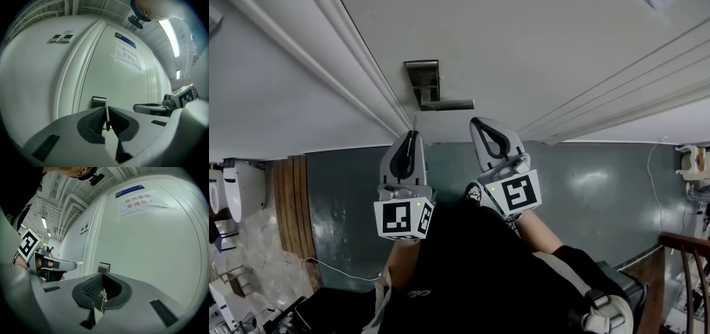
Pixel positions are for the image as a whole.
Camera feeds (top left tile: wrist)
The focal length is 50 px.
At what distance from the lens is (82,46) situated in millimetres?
241

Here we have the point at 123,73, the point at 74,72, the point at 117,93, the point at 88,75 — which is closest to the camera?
the point at 74,72

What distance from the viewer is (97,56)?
0.28 m

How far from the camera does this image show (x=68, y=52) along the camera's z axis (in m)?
0.22

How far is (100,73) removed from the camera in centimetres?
27.0

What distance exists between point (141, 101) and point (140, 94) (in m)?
0.06

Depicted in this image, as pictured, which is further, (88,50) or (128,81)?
(128,81)

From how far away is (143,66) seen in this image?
1.453ft

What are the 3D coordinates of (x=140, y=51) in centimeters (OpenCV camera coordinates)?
(47.6, -41.8, 50.7)

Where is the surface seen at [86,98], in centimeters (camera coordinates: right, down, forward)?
(-8.9, 7.3, 22.4)

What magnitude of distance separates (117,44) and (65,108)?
1.902 feet

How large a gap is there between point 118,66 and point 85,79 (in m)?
0.23

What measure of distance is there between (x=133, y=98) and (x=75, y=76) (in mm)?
381

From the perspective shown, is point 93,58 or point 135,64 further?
point 135,64

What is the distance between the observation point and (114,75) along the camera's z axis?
29.7 cm

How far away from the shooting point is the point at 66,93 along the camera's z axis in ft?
0.60

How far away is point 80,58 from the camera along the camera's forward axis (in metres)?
0.23

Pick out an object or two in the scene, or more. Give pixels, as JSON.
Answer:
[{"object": "thin silver key", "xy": [108, 117]}]
